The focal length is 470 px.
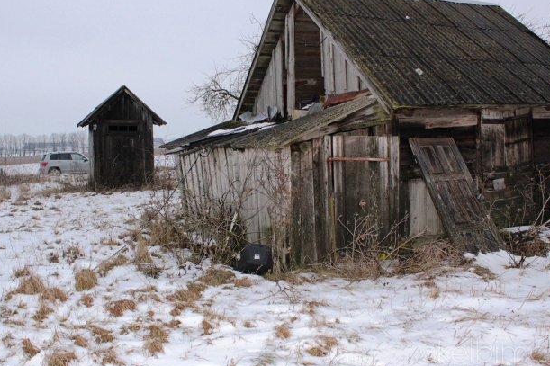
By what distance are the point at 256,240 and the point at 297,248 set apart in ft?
3.54

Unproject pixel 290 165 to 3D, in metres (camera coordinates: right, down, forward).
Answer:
(0.22, -0.25, 6.84)

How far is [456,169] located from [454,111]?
0.98 metres

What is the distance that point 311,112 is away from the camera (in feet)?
29.3

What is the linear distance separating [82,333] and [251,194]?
3.58 m

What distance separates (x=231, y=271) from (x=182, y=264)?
782mm

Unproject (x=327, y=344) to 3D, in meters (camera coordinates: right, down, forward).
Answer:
(0.48, 1.50, 4.38)

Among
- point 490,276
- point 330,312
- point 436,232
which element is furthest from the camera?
point 436,232

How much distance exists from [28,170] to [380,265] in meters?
29.5

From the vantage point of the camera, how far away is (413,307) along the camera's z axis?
5293 mm

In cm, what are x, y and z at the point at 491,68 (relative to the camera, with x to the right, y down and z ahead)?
(394, -209, 865)

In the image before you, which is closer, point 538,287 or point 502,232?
point 538,287

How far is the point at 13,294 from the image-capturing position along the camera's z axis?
225 inches

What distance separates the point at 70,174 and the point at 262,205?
697 inches

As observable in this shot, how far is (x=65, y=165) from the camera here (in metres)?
24.9

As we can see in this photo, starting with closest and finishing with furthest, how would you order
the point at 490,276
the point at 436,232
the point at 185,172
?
1. the point at 490,276
2. the point at 436,232
3. the point at 185,172

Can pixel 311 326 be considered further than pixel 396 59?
No

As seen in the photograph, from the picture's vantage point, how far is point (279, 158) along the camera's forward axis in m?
6.85

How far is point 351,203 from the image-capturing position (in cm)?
719

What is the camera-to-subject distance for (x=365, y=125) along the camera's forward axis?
7.26 metres

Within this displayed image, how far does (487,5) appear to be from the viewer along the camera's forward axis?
40.4 feet

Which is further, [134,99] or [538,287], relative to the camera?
[134,99]

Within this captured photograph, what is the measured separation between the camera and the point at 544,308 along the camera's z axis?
16.8 feet
